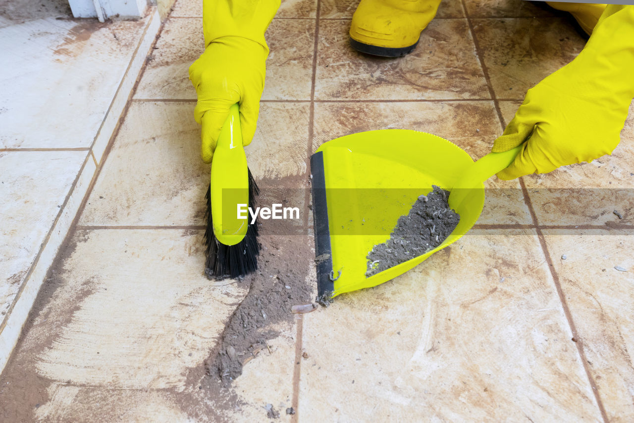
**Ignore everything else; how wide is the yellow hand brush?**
6.0 cm.

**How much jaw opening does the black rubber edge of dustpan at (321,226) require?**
1.7 cm.

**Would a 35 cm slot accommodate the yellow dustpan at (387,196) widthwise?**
Yes.

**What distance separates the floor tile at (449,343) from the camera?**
74.6 cm.

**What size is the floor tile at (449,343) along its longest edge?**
32.2 cm.

